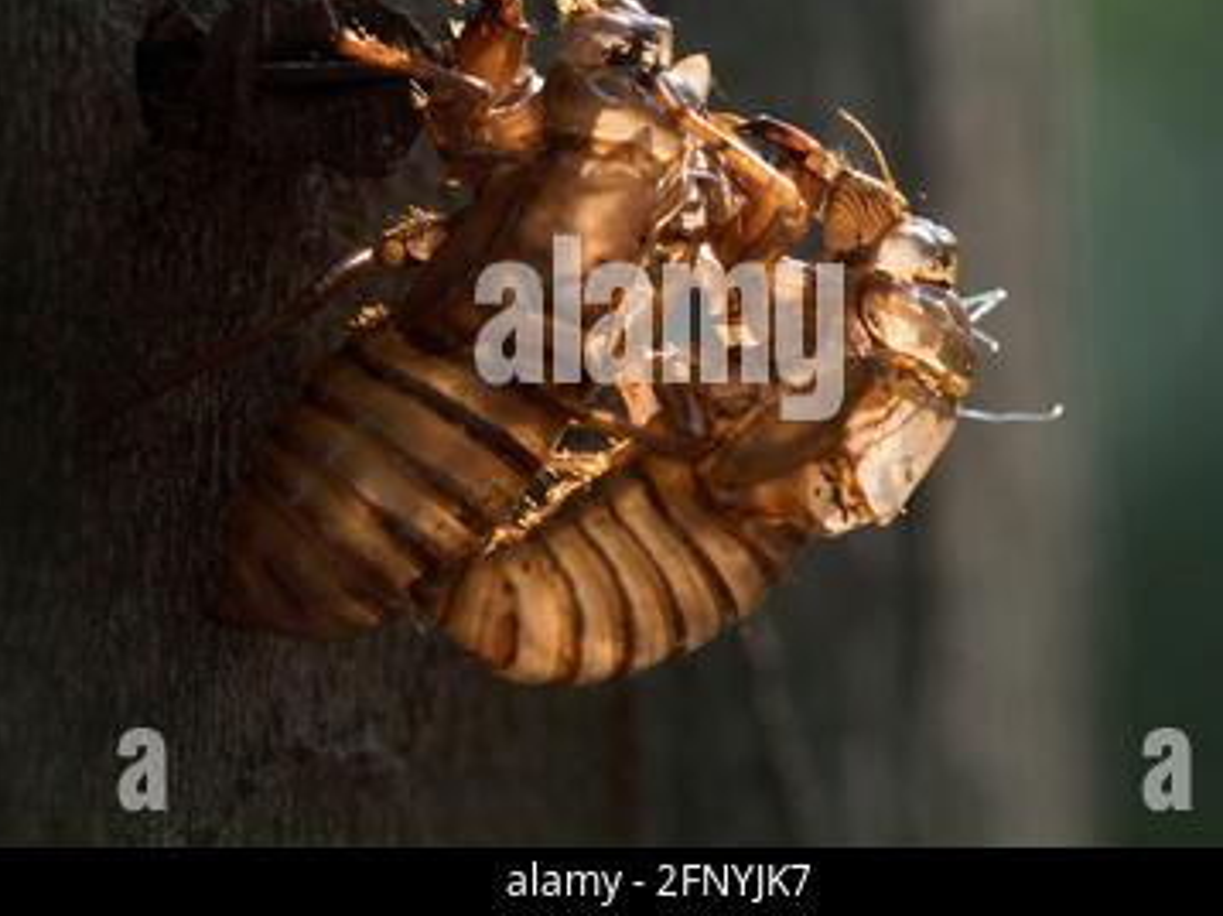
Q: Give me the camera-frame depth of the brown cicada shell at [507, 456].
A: about 0.143 metres
